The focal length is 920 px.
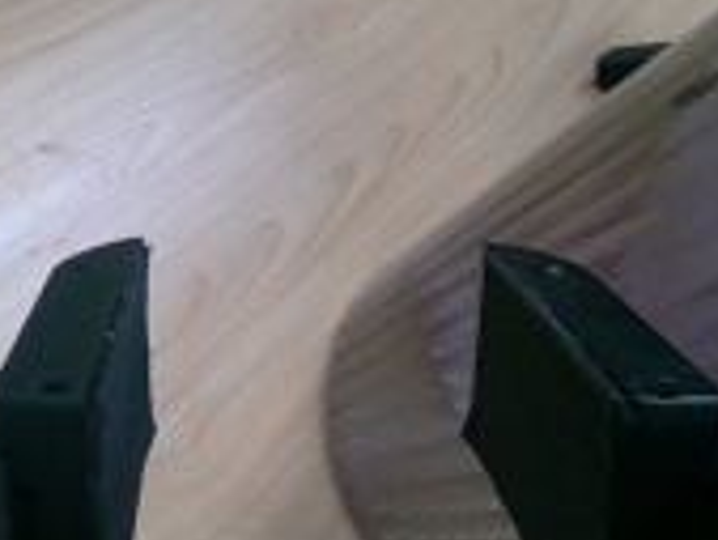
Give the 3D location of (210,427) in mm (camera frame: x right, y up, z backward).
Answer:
(-56, -59, -339)

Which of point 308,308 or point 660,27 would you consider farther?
point 660,27

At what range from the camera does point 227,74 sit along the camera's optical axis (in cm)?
39.2

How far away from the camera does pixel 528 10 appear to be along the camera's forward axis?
0.494m

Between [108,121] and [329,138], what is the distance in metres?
0.099

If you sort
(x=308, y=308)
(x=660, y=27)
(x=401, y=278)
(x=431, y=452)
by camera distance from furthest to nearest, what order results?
(x=660, y=27) → (x=308, y=308) → (x=401, y=278) → (x=431, y=452)

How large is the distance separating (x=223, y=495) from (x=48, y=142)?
0.490 ft

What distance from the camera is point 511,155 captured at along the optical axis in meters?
0.457

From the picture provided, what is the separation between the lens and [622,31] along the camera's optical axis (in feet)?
1.722

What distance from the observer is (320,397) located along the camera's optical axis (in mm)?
366

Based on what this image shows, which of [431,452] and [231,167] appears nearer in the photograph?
[431,452]

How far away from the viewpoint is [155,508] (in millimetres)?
320

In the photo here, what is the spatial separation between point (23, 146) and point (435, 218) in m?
0.182

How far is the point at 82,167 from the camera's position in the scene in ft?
1.137

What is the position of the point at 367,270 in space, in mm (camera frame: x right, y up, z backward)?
(2, 0, -396)

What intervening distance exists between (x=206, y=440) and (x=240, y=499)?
2.5 centimetres

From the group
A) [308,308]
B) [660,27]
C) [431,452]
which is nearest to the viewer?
[431,452]

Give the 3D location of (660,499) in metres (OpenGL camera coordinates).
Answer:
(0.024, -0.019, -0.080)

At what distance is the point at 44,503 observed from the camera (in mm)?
74

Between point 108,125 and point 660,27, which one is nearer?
point 108,125

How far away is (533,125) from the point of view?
1.539 feet

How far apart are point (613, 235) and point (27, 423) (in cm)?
19.5

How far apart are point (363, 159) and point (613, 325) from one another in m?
0.328
